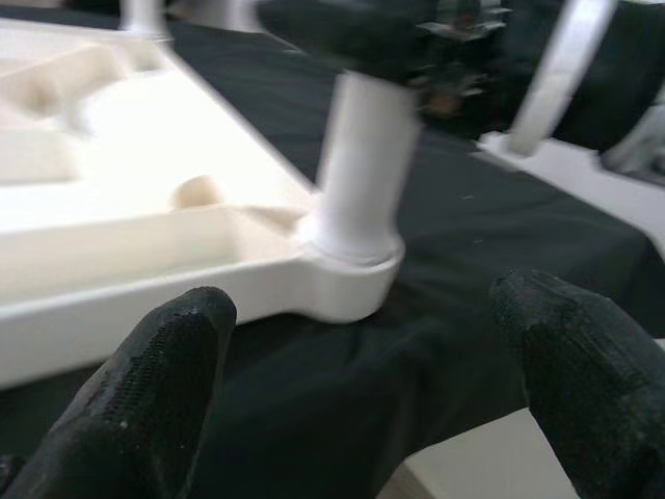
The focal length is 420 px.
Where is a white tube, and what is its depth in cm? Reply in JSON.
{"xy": [372, 134], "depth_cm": 20.1}
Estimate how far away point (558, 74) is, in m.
0.13
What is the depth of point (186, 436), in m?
0.07
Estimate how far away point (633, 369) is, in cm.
6.2
